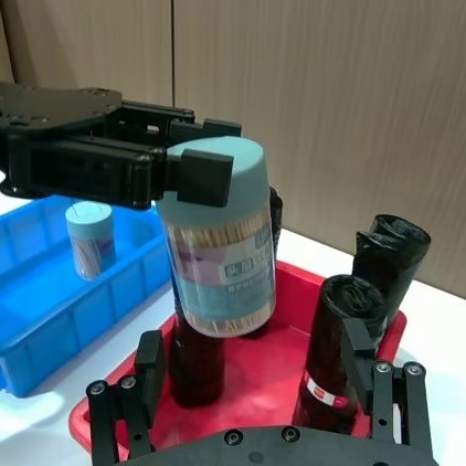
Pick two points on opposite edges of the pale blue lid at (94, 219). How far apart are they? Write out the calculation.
Real size ≈ 4.7 cm
Edge pixels: (66, 219), (112, 219)
Size in the image = 112 - 66 = 46 px
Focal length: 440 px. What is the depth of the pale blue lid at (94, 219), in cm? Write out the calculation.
Distance from the camera = focal length · real size / size in the image = 440 · 4.7 / 46 = 45.0 cm
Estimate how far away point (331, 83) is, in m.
0.515
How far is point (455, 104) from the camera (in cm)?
45.1
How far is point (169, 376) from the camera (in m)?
0.368
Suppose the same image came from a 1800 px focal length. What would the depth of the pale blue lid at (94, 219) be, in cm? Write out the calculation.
Distance from the camera = focal length · real size / size in the image = 1800 · 4.7 / 46 = 183.9 cm
